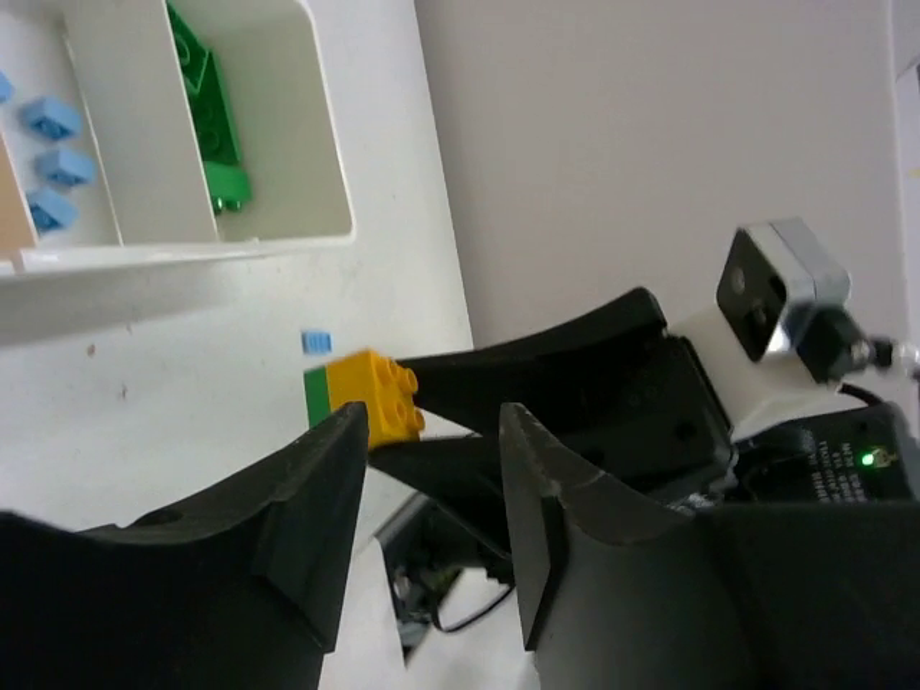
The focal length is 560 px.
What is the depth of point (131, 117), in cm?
26.8
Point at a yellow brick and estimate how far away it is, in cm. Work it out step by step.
Location: (365, 377)
Edges: (365, 350), (383, 444)
Apparent span = sqrt((383 - 365)^2 + (444 - 350)^2) = 96 px
Actual span ≈ 3.5 cm
Distance from the camera = focal length * actual span / apparent span = 560 * 3.5 / 96 = 20.4 cm
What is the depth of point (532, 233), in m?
0.80
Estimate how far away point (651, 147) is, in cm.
72.6
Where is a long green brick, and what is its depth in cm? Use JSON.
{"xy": [314, 380], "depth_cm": 21.3}
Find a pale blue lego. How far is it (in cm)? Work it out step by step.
Location: (65, 166)
Edges: (61, 184), (70, 150)
Apparent span = sqrt((70 - 61)^2 + (184 - 150)^2) = 35 px
Actual span ≈ 1.6 cm
Distance from the camera = focal length * actual span / apparent span = 560 * 1.6 / 35 = 25.6 cm
